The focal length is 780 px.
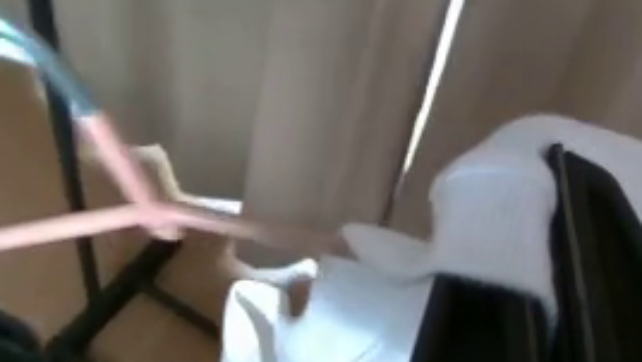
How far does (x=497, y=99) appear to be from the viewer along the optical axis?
872mm

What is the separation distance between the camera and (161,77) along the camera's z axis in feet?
4.280

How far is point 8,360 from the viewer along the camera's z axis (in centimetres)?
24.7

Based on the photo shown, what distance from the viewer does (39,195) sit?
155.1 centimetres

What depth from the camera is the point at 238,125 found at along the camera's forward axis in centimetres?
126.0

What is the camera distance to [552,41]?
30.74 inches

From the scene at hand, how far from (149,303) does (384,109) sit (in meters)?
0.661

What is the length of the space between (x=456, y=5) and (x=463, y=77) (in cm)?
9.7

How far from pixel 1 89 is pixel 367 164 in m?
0.928

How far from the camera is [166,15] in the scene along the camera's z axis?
116.7cm

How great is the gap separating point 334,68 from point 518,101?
264 mm

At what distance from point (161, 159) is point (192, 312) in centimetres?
28.6

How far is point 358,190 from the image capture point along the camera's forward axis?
1140 mm

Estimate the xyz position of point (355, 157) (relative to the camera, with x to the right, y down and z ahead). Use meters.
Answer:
(0.054, -0.033, 1.099)

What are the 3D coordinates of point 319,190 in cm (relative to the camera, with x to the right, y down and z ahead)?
(0.5, 1.5, 123.9)

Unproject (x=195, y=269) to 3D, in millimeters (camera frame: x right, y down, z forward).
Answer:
(-218, 163, 1486)

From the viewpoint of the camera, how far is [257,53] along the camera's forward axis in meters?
1.102

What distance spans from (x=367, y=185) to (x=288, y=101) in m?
0.157
